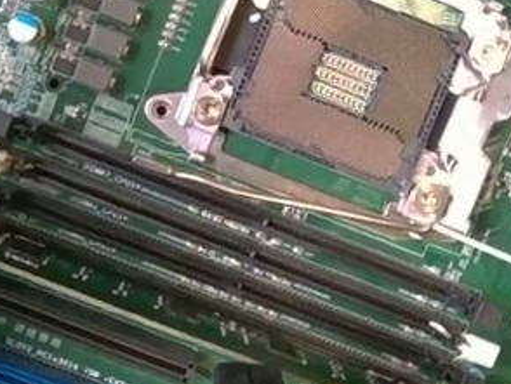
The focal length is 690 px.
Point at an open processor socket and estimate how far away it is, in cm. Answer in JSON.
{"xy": [336, 77], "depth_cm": 20.6}
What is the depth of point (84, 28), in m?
0.20
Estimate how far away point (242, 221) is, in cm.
20.5
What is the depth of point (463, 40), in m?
0.20
